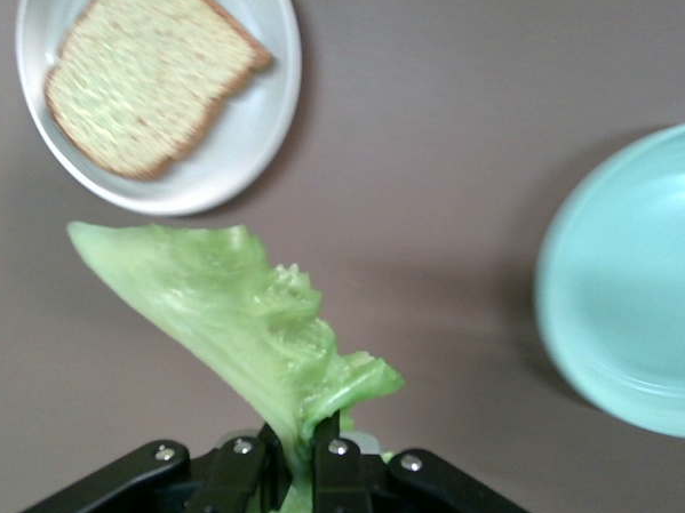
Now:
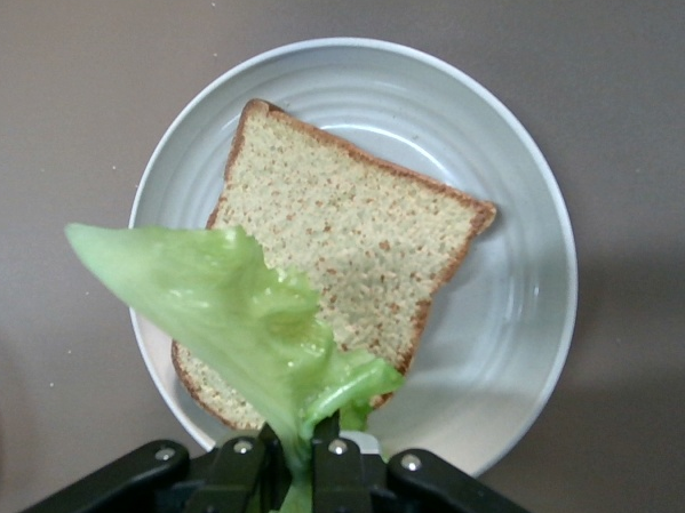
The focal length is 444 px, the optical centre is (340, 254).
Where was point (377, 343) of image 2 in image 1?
[181, 116]
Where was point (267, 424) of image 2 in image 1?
on the gripper
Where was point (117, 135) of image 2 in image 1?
out of view
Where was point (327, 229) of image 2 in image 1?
[169, 34]
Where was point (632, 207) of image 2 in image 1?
[347, 84]
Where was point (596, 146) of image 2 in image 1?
[340, 42]
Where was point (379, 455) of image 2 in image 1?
on the gripper
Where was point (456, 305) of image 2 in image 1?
[238, 112]
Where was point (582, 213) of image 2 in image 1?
[322, 79]
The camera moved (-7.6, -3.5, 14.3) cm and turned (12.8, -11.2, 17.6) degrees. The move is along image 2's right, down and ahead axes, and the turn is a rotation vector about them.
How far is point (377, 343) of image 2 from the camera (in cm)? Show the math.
In image 1: (181, 116)
Lens distortion: small
With the camera's turn undone = (181, 116) rotated by (-12.8, 11.2, -17.6) degrees = (260, 259)
Parallax in x = 260 − 377 = -117 px
Pixels from centre = 260 − 340 = -80 px
Depth = (focal length × move right − pixels from centre × move ahead) ÷ parallax = (444 × (-7.6) − (-80) × 14.3) ÷ (-117) = (-3374.4 − (-1144)) ÷ (-117) = -2230.4 ÷ (-117) = 19.1 cm
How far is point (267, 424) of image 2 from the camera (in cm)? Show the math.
In image 1: it moves with the camera, so can't triangulate
Depth ≈ 13.4 cm
